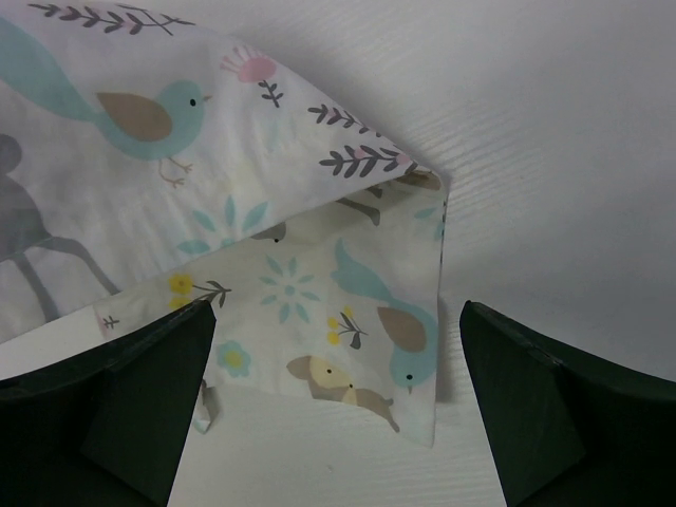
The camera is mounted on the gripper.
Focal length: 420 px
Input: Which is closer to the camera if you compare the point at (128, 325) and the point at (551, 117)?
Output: point at (551, 117)
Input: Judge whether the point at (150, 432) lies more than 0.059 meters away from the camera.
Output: yes
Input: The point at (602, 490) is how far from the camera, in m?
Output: 0.07
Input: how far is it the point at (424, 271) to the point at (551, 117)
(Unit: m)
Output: 0.09
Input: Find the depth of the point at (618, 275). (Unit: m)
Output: 0.17
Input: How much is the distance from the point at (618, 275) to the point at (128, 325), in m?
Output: 0.29
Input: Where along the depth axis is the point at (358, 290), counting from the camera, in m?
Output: 0.22
